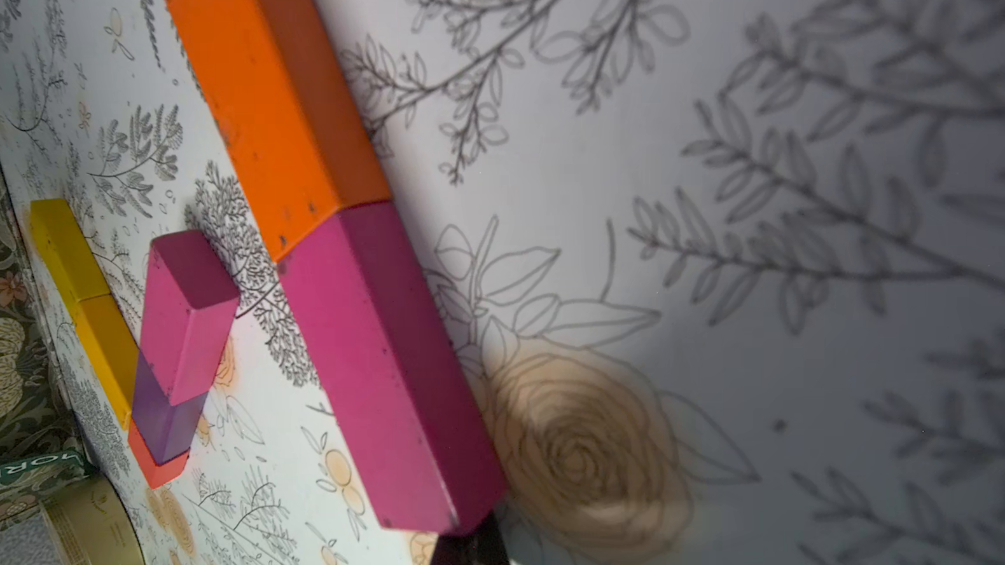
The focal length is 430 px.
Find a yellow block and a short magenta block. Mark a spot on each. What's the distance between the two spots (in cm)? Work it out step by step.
Yellow block: at (61, 243), depth: about 21.6 cm
Short magenta block: at (379, 349), depth: about 7.8 cm
Offset in the image plane: about 19.1 cm
Depth offset = 21.6 - 7.8 = 13.8 cm
Straight-line distance = sqrt(offset in the image plane^2 + depth offset^2) = sqrt(19.1^2 + 13.8^2) = 23.6 cm
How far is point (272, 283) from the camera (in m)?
0.124
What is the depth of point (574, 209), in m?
0.065
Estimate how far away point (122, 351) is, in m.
0.209
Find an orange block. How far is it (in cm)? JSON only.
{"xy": [248, 20], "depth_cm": 7.8}
